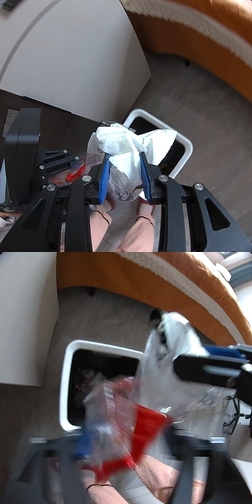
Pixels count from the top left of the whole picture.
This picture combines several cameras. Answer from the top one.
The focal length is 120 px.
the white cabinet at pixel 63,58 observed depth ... 193mm
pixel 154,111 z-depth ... 617mm
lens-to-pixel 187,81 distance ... 569mm
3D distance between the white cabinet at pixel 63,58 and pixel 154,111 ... 512mm
